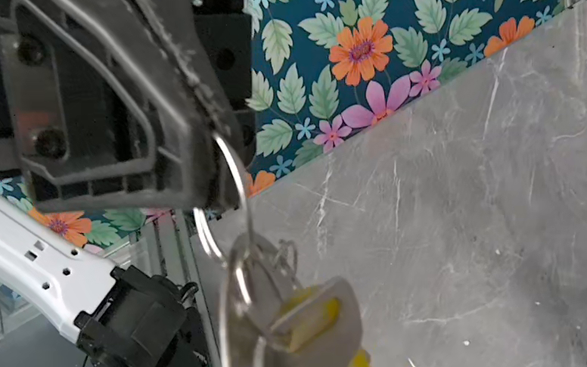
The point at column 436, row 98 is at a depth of 0.744 meters.
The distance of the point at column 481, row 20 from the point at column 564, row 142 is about 0.321 meters.
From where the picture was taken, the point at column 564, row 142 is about 0.578 meters away.
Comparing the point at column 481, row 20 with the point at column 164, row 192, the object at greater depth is the point at column 481, row 20.
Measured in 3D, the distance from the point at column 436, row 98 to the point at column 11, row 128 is 0.673 meters.
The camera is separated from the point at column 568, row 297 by 0.439 meters.
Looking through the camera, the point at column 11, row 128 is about 0.144 meters away.
